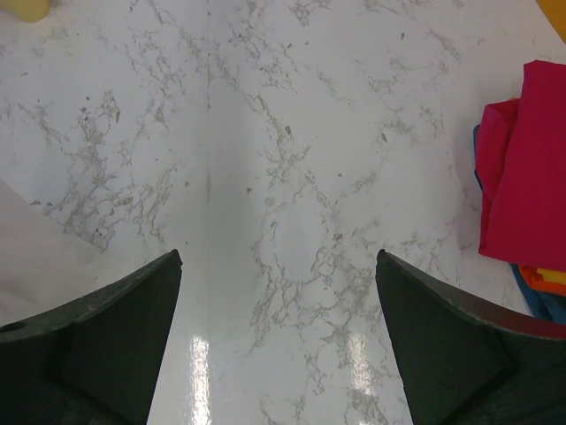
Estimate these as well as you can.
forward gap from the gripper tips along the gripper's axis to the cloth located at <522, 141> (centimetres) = 20.3
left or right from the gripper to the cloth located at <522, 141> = right
